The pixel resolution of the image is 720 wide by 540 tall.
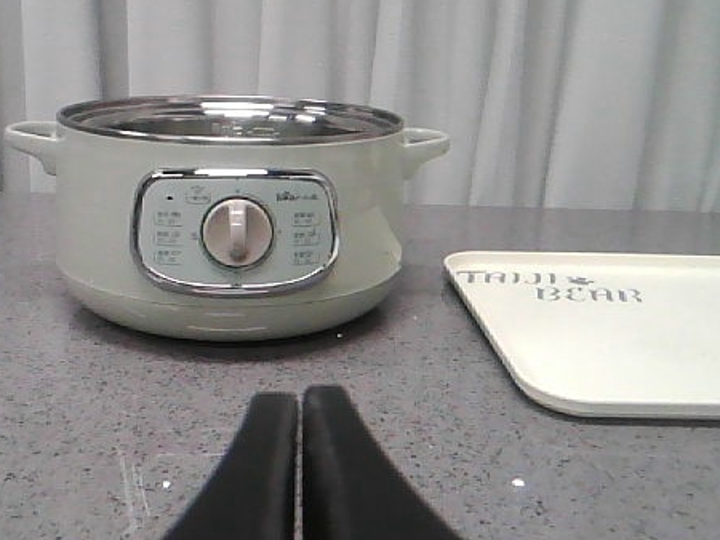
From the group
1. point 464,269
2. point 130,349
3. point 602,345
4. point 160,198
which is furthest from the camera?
point 464,269

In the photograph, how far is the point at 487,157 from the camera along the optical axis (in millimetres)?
903

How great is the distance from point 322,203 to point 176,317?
0.357 feet

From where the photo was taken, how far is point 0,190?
88.1cm

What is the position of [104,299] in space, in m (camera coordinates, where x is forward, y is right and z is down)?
(0.474, -0.155, 0.018)

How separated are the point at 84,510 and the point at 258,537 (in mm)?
287

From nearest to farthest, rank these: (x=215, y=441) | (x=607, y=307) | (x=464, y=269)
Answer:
1. (x=215, y=441)
2. (x=607, y=307)
3. (x=464, y=269)

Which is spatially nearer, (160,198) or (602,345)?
(160,198)

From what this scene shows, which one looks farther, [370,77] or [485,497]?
[370,77]

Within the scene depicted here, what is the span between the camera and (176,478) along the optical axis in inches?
14.15

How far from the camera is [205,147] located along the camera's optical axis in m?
0.43

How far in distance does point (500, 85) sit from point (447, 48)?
7.1 centimetres

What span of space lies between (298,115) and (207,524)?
588mm

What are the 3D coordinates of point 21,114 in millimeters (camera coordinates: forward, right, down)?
(859, -378, -174)

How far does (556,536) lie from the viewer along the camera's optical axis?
342 mm

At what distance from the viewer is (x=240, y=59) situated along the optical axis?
2.845 feet

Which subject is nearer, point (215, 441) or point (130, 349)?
point (215, 441)

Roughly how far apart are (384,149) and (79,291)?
213 millimetres

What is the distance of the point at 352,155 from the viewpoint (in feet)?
1.55

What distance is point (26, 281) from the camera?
0.59 m

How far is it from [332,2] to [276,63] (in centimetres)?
9.1

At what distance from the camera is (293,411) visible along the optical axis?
0.11 metres

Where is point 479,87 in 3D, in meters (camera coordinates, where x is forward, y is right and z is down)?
(0.888, 0.131, -0.203)
